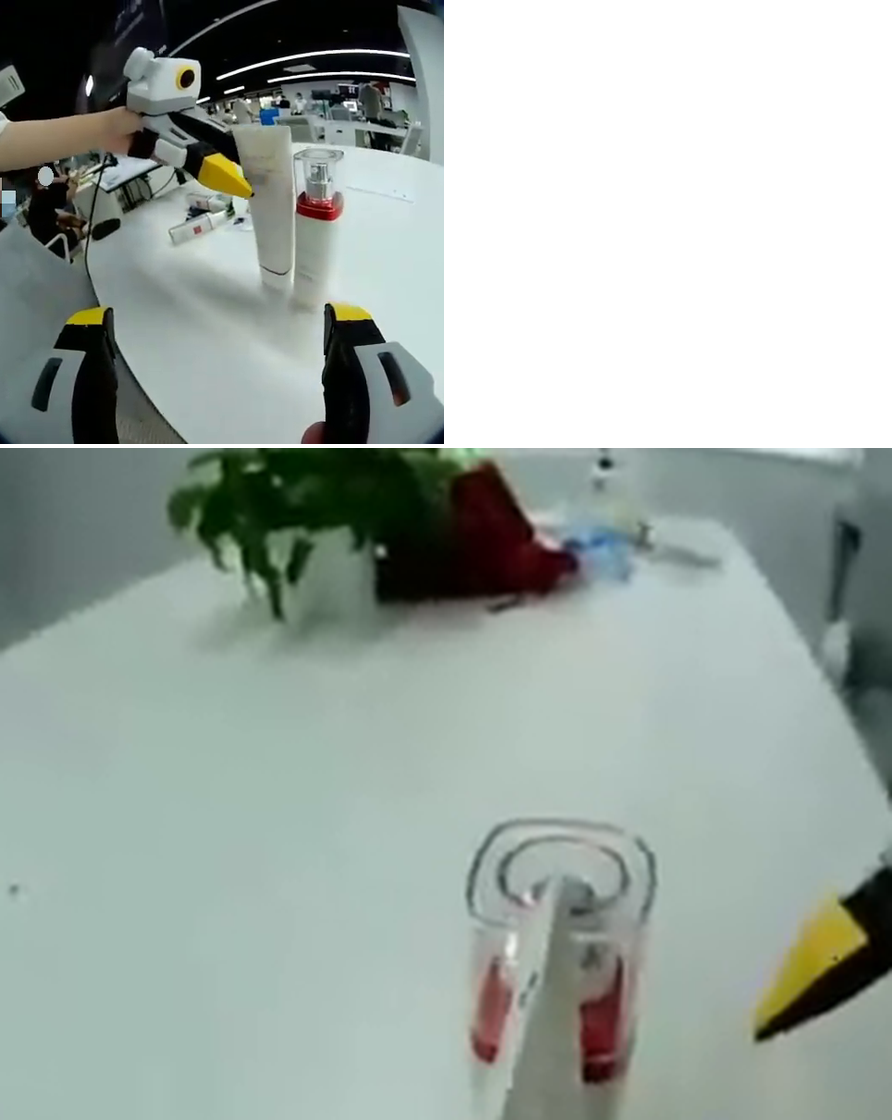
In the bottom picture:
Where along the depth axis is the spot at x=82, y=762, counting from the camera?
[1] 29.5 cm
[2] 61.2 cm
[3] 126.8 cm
2

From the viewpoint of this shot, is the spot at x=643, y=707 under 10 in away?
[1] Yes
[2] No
2

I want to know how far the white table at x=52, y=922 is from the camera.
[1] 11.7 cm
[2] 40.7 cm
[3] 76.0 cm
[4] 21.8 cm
2

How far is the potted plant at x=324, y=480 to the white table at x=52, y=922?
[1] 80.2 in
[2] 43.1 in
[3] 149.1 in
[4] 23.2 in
4

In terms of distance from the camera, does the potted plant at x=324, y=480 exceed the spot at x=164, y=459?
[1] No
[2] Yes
1

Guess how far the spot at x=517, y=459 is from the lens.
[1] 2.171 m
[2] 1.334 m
1

